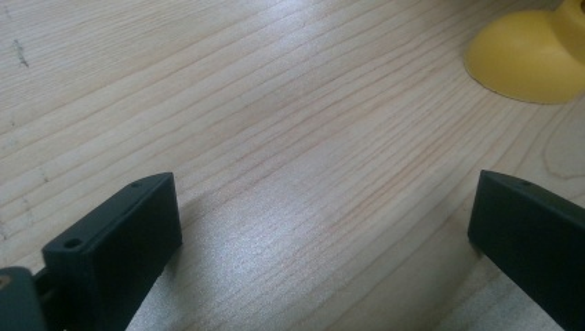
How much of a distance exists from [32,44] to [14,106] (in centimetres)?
3.4

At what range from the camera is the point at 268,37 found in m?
0.135

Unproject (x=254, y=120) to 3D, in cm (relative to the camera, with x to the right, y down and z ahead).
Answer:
(-1.4, -1.7, 11.6)

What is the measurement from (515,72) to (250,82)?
10.5 cm

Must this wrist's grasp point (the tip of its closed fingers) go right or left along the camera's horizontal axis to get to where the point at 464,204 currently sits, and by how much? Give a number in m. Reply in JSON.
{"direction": "right", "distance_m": 0.049}

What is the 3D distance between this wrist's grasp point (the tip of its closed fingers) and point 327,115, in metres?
0.027

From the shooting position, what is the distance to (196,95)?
0.121 meters

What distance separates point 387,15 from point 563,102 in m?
0.082

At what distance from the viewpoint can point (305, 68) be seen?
0.128 m

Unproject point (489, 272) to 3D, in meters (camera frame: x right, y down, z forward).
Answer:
(0.062, 0.034, 0.092)

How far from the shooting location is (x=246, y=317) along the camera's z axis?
0.283 feet

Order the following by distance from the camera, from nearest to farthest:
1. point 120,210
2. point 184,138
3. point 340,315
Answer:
point 120,210
point 340,315
point 184,138

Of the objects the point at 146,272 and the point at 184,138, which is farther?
the point at 184,138

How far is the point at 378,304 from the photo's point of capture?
0.088 m

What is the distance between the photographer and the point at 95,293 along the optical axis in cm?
5.3

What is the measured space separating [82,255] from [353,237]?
73 mm

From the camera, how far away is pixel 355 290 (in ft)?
0.295

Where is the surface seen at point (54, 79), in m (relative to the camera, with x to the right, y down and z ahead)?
(-0.099, -0.036, 0.124)

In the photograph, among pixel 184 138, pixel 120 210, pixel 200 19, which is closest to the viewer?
pixel 120 210

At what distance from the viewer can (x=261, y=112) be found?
11.7 cm

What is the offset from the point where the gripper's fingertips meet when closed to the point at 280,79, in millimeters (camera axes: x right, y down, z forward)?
(-15, -43, 13)

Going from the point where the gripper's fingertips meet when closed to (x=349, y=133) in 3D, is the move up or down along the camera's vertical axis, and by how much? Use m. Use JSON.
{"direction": "up", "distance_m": 0.019}

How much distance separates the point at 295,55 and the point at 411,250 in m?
0.091

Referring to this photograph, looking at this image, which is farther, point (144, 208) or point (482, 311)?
point (482, 311)

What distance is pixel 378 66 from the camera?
0.129 meters

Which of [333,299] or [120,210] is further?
[333,299]
